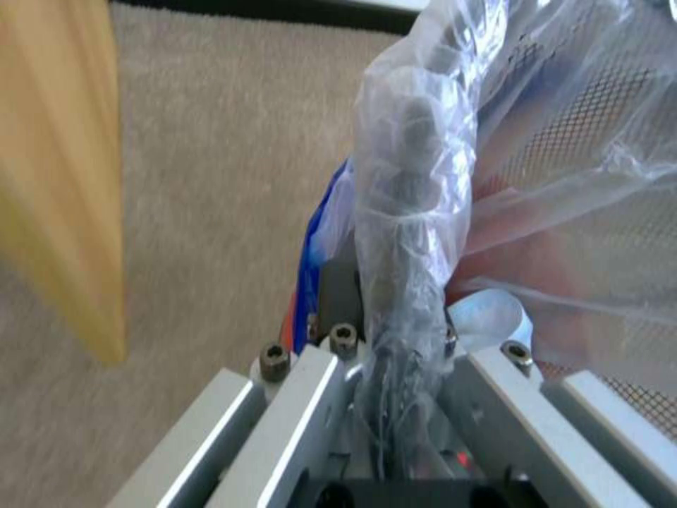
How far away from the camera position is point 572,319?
215 millimetres

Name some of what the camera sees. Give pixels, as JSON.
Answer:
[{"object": "bin", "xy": [592, 134]}]

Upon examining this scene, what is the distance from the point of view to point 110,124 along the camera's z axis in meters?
0.435

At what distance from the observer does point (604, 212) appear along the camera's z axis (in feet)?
0.635

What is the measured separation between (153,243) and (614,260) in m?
0.480

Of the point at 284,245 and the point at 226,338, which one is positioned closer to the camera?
the point at 226,338

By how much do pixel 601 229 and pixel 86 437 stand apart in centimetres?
47.7

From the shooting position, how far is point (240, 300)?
46.6cm

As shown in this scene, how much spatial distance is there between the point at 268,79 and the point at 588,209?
21.63 inches

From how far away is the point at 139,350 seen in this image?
0.406 meters

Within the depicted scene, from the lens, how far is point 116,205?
0.423 meters

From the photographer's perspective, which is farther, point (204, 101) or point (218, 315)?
point (204, 101)

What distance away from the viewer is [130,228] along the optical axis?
45.0cm

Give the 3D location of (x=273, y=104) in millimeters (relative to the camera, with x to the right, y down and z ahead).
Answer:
(-114, -195, 607)

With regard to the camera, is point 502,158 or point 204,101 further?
point 204,101

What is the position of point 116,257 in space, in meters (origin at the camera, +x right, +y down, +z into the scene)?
(-0.260, 0.004, 0.401)

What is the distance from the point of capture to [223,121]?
0.560m

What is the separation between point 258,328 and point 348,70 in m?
0.443
